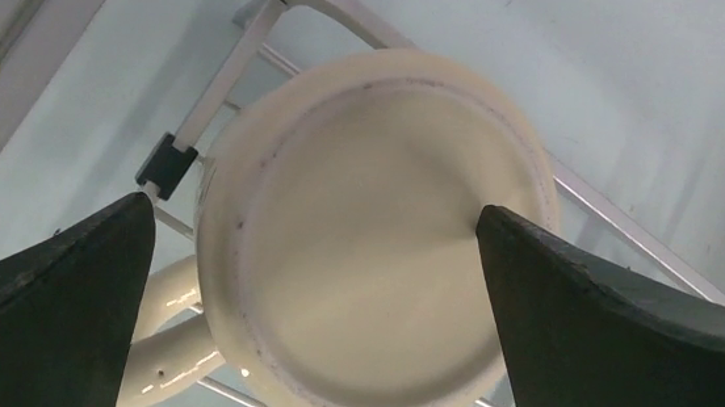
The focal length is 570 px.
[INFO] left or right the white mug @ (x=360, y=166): right
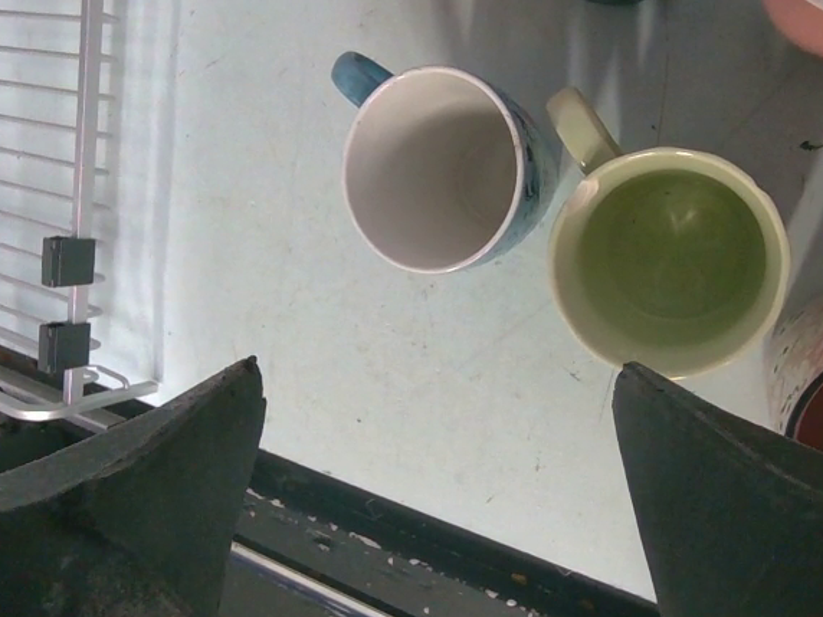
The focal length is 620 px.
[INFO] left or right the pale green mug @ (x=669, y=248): right
